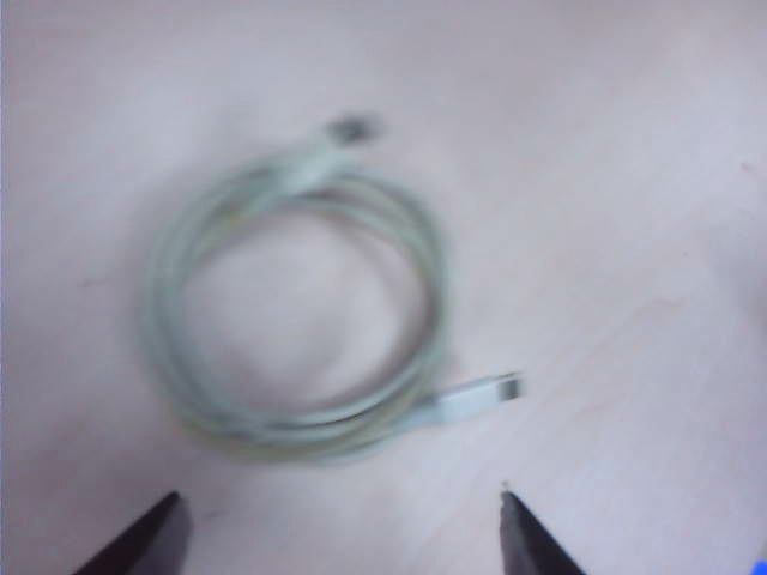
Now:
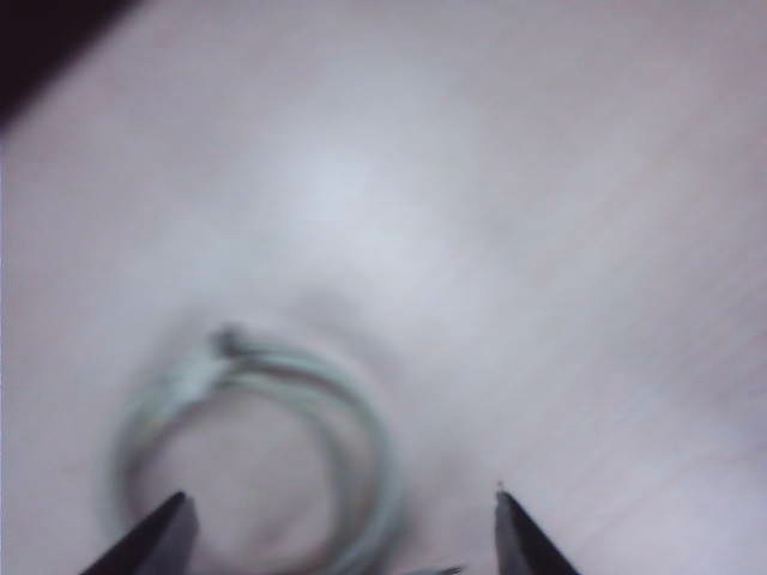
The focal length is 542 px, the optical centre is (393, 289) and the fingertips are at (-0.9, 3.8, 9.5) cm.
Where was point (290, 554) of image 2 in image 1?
[348, 372]
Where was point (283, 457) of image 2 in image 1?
[341, 282]
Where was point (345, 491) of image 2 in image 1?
[402, 314]
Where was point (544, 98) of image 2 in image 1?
out of view
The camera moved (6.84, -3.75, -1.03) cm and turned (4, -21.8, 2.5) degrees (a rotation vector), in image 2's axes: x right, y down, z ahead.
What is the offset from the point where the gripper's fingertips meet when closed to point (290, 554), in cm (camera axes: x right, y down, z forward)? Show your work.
In image 1: (348, 372)
Lens distortion: small
Corrected for the turn = (348, 372) rotated by (-4, 21.8, -2.5) degrees = (565, 414)
Disparity in x = 565 - 290 = 275 px
Pixels from centre = 565 - 393 = 172 px
Depth = (focal length * move right - pixels from centre * move ahead) / disparity = (542 * 6.84 - 172 * (-1.03)) / 275 = (3707.28 - (-177.16)) / 275 = 3884.44 / 275 = 14.1 cm
Right of the camera = (x - centre x) * depth / focal length = (290 - 393) * 14.1 / 542 = -2.7 cm
Down from the camera = (y - centre y) * depth / focal length = (554 - 289) * 14.1 / 542 = 6.9 cm
Offset = (right, down, depth) - fingertips = (-2.7, 6.9, 14.1) - (-0.9, 3.8, 9.5) = (-1.8, 3.1, 4.6) cm
Between the fingers? no
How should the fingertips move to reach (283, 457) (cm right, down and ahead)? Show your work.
In image 1: (341, 282)
Lens distortion: small
Corrected for the turn = (341, 282) rotated by (-4, 21.8, -2.5) degrees = (552, 318)
Disparity in x = 552 - 283 = 269 px
Pixels from centre = 552 - 393 = 159 px
Depth = (focal length * move right - pixels from centre * move ahead) / disparity = (542 * 6.84 - 159 * (-1.03)) / 269 = (3707.28 - (-163.77)) / 269 = 3871.05 / 269 = 14.4 cm
Right of the camera = (x - centre x) * depth / focal length = (283 - 393) * 14.4 / 542 = -2.9 cm
Down from the camera = (y - centre y) * depth / focal length = (457 - 289) * 14.4 / 542 = 4.5 cm
Offset = (right, down, depth) - fingertips = (-2.9, 4.5, 14.4) - (-0.9, 3.8, 9.5) = (-2.0, 0.7, 4.9) cm
Between the fingers? no
